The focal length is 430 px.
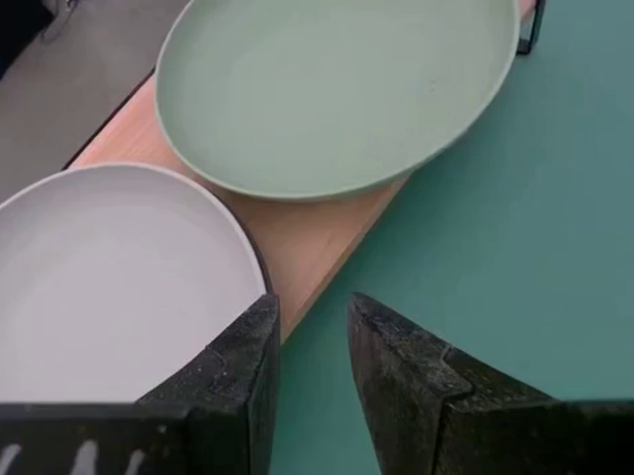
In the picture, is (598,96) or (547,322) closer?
(547,322)

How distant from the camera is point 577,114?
0.903 feet

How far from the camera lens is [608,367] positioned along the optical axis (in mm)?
218

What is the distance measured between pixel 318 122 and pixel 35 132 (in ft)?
6.38

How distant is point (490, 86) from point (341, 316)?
0.14 m

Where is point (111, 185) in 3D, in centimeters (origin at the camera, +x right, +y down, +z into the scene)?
(-12.1, -3.1, 24.1)

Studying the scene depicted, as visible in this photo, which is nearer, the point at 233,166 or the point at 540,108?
the point at 233,166

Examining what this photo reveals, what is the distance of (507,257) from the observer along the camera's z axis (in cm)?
24.8

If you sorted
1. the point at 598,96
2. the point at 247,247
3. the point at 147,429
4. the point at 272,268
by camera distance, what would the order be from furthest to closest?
the point at 598,96 > the point at 272,268 > the point at 247,247 > the point at 147,429

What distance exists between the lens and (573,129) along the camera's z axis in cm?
27.2

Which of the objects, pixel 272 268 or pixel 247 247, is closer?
pixel 247 247

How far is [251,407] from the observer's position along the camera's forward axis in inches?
2.36

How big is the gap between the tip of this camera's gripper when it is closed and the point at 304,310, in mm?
111

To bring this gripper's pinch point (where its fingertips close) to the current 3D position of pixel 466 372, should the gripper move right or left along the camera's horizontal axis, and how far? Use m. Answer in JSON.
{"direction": "right", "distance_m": 0.022}

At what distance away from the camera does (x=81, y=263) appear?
0.25m

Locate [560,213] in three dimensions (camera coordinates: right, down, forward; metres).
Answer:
(0.137, -0.014, 0.253)

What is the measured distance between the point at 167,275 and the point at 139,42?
1.95 metres

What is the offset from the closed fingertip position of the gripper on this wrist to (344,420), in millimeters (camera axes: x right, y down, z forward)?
(13, 78, 120)

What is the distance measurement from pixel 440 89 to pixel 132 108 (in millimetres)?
205

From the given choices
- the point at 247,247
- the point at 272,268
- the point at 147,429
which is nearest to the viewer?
the point at 147,429

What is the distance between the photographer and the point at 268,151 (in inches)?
10.07

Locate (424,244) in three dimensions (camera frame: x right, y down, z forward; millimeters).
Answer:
(63, 4, 260)

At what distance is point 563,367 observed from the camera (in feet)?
0.73

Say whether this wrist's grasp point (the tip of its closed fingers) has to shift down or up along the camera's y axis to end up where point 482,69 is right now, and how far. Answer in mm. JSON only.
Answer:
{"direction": "up", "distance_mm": 104}

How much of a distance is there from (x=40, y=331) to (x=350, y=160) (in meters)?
0.21

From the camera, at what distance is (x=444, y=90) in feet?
0.77

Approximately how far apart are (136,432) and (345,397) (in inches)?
8.44
